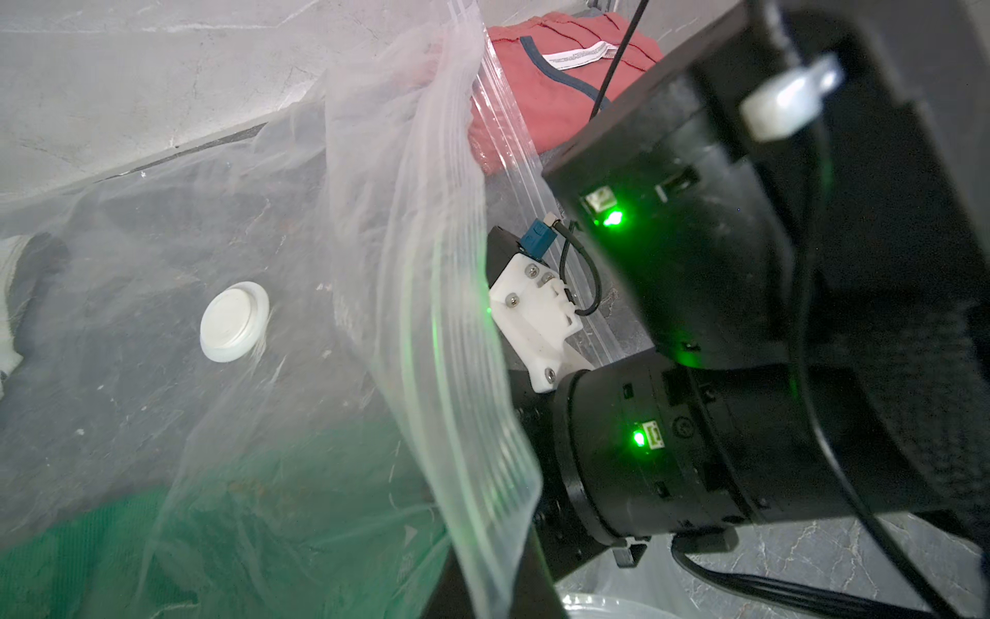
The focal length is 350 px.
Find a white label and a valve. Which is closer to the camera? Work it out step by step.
White label: at (581, 53), depth: about 40.0 cm
Valve: at (234, 322), depth: about 25.1 cm
Compare the depths: 25.1 < 40.0
Closer to the camera: valve
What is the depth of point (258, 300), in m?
0.263
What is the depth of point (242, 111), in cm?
37.7
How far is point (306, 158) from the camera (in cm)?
33.6
